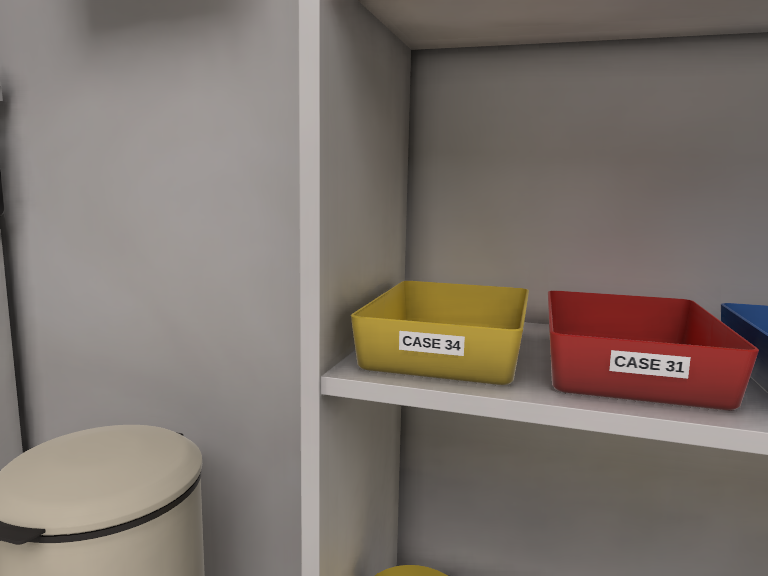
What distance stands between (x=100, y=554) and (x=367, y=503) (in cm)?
30.5

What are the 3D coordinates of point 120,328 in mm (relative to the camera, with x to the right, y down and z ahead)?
(-450, 69, 969)

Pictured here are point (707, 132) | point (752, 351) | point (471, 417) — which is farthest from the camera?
point (471, 417)

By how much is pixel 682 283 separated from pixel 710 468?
0.243 m

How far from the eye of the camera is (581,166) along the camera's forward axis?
0.711 m

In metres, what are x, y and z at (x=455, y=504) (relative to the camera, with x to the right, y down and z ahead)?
(0.106, 0.320, 0.838)

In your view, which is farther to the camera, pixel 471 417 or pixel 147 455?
pixel 471 417

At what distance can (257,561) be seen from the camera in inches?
37.96

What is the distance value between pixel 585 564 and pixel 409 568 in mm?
277

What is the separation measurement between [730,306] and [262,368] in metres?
0.646

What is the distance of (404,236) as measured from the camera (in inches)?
30.79

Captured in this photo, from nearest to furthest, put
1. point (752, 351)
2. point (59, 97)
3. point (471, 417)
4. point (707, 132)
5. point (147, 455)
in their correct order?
point (752, 351), point (707, 132), point (147, 455), point (471, 417), point (59, 97)

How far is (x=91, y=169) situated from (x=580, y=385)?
2.737 ft

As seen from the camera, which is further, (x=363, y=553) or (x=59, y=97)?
(x=59, y=97)

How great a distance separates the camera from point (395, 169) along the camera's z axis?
0.716 m

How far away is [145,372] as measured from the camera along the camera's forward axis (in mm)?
968

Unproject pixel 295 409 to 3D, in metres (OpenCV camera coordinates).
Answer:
(-0.139, 0.191, 0.893)

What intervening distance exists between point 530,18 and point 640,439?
536 mm

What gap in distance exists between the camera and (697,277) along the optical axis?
0.693 m

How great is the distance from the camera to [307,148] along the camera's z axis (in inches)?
19.42

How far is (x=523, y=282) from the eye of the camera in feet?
2.480

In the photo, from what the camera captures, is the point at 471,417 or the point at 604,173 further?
the point at 471,417

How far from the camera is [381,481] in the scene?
76.0 centimetres
